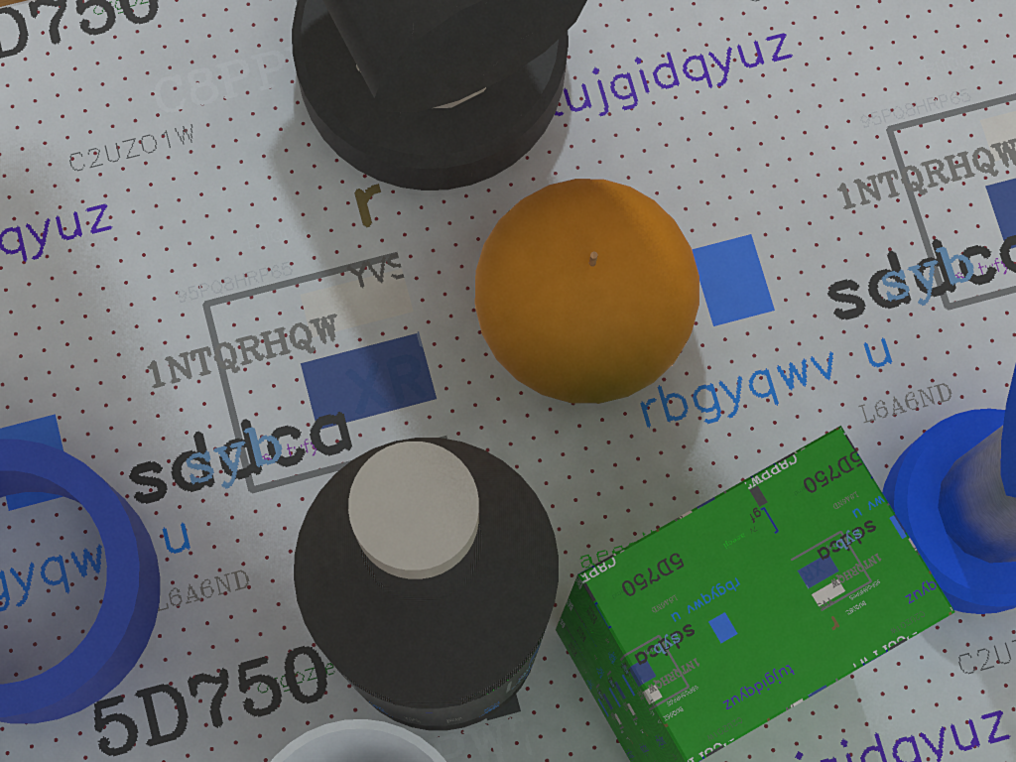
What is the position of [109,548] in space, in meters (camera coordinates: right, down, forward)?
(-0.142, 0.059, 0.708)

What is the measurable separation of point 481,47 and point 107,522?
21.4 cm

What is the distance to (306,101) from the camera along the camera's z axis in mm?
774

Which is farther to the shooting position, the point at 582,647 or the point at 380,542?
the point at 582,647

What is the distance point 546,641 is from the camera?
751 millimetres

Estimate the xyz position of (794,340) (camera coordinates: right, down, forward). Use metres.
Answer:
(0.112, -0.016, 0.778)

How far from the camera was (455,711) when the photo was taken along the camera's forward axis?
628 millimetres

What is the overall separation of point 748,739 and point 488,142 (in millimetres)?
245

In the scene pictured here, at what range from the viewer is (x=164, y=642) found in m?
0.749

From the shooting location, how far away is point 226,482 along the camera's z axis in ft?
2.501

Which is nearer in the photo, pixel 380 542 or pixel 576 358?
pixel 380 542

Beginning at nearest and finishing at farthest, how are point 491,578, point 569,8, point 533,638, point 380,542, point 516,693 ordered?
point 380,542 → point 491,578 → point 533,638 → point 569,8 → point 516,693

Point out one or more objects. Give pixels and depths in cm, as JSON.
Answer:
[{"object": "box", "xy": [748, 604], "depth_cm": 58.0}]

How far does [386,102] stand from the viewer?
2.234 ft

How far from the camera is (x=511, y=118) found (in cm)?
75.9

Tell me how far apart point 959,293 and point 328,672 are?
0.286 metres

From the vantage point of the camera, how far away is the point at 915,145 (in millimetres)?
796

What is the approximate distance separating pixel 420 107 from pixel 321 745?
223 millimetres
